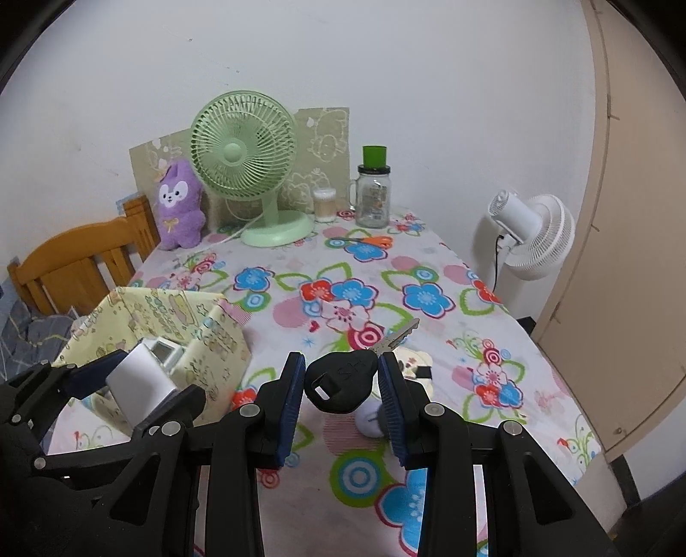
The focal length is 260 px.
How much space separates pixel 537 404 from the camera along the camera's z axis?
0.728ft

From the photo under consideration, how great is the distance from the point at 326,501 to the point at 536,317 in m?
1.480

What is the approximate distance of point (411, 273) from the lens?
43.8 centimetres

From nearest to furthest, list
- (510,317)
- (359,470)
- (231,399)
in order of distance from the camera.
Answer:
(359,470) → (231,399) → (510,317)

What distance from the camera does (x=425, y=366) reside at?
0.903 feet

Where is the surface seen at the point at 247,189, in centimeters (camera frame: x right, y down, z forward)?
(-17.1, -19.1, 43.7)

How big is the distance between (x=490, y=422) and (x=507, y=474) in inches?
8.65

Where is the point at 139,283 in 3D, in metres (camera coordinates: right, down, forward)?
(-0.428, -0.020, 0.442)

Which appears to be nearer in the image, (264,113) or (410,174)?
(264,113)

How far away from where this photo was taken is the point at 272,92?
0.478m

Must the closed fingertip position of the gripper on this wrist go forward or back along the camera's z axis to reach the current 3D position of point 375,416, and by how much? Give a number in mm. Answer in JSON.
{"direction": "forward", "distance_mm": 99}

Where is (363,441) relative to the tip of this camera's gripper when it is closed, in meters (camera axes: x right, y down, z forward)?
(0.021, 0.101, 0.089)

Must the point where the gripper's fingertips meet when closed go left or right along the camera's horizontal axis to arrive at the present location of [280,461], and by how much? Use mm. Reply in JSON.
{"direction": "left", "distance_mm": 19}

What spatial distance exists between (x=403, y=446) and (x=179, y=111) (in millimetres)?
752

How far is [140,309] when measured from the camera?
0.270 meters

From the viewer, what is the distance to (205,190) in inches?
23.04

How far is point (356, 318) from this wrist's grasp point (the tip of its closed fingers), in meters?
0.224

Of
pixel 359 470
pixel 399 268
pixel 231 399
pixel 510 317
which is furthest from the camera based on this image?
pixel 399 268

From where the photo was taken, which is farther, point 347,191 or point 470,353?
point 347,191

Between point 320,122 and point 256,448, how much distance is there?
2.193 ft

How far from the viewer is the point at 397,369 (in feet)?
0.331

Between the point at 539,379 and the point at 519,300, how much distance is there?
1.032m

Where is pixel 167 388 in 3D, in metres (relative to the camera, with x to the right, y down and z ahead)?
(-0.090, 0.049, 0.109)

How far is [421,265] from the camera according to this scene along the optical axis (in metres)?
0.457

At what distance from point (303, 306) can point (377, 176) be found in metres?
0.328

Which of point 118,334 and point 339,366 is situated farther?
point 118,334

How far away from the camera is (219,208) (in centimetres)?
62.4
